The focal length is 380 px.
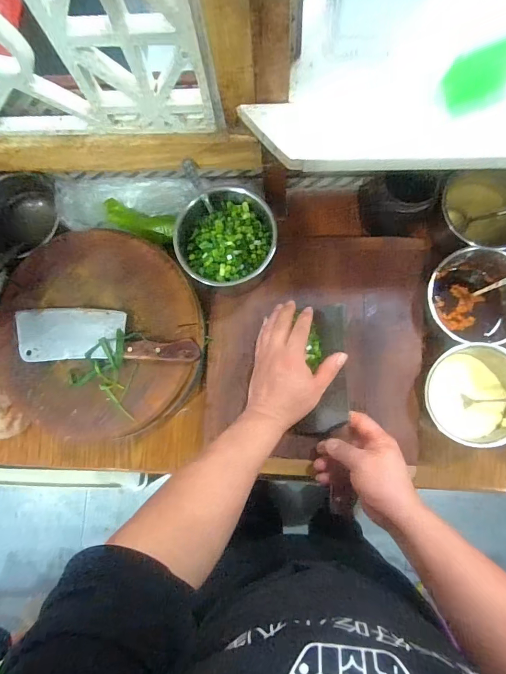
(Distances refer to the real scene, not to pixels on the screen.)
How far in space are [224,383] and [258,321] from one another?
107 millimetres

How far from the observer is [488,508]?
1243 mm

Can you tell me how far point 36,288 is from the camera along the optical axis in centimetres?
56.4

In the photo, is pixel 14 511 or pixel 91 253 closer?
pixel 91 253

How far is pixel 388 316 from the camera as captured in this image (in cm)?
54.3

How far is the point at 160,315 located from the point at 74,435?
0.676 feet

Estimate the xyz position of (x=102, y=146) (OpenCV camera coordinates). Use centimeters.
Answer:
(-18.9, -23.5, 50.2)

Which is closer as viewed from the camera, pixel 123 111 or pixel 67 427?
pixel 123 111

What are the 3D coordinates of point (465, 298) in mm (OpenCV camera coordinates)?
(310, -53, 559)

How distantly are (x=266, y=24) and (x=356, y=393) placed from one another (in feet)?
1.352

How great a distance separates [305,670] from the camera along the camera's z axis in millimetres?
221

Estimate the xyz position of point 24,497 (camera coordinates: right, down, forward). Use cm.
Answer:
(-82.0, 58.0, 129.2)

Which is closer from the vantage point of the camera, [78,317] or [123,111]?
[123,111]

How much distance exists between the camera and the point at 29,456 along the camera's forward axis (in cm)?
60.1

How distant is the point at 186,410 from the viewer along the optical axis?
23.12 inches

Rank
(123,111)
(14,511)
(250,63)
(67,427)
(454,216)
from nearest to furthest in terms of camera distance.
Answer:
(250,63)
(123,111)
(67,427)
(454,216)
(14,511)

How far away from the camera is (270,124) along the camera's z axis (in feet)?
1.308

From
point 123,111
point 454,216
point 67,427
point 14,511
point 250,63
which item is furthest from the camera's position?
point 14,511

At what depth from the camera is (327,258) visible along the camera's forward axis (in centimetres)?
58.0

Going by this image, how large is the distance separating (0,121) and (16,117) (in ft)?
0.064

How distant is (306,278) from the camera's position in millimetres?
578

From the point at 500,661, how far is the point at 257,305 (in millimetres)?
478

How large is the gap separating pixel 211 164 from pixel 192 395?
326 millimetres
